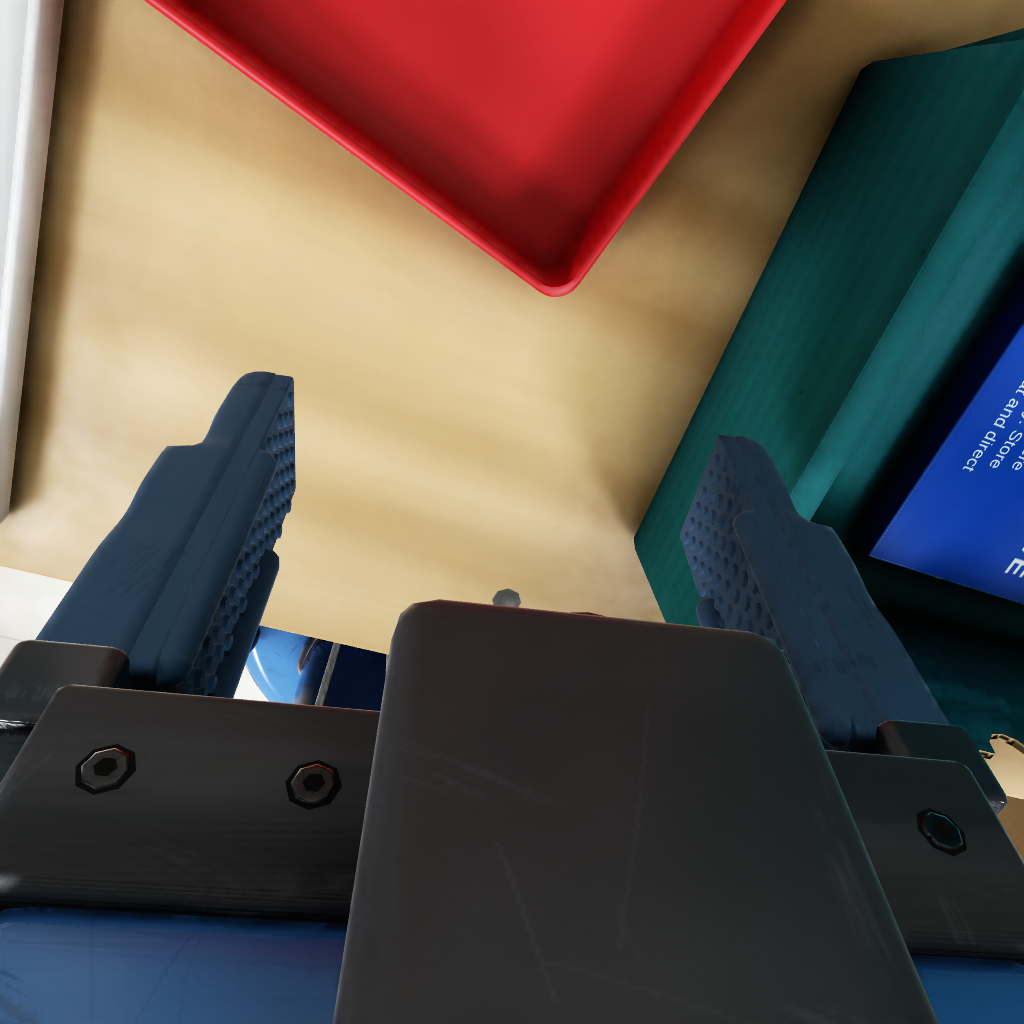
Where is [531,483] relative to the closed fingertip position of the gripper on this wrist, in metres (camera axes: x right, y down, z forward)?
(0.009, 0.001, 0.110)

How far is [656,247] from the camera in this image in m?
0.232

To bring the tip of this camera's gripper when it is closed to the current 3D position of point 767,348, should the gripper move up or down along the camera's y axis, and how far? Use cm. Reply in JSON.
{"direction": "up", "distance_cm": 3.8}

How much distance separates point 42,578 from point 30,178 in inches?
50.37

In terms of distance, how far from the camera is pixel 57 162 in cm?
20.9

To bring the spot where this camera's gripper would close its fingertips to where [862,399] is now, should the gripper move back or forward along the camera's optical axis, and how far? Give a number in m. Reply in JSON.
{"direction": "forward", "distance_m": 0.019}

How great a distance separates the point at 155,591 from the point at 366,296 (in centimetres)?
16.0

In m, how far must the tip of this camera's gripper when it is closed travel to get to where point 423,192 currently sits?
0.084

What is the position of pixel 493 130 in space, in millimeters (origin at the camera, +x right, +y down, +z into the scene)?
(-5, -109, 211)

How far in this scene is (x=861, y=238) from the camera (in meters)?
0.188

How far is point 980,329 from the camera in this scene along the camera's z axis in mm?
250

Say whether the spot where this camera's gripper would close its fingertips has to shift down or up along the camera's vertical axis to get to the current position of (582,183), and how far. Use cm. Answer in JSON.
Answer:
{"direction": "up", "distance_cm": 8.7}

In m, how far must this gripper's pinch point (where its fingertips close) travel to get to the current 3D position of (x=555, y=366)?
0.099

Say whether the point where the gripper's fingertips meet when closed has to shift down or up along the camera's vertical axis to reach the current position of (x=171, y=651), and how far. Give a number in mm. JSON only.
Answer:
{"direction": "down", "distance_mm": 28}

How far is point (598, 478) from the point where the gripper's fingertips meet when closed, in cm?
11.6

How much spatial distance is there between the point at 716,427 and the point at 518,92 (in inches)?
4.54

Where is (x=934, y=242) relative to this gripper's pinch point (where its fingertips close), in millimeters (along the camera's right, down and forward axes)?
(95, -48, 3)

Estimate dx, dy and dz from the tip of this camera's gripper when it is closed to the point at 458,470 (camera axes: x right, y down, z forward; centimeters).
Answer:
(-1.7, -0.4, 10.5)

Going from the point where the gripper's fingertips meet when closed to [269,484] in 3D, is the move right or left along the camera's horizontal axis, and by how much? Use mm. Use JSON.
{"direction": "left", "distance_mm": 38}

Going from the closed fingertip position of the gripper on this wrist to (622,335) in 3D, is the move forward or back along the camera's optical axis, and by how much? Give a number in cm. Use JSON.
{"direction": "forward", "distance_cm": 8.7}
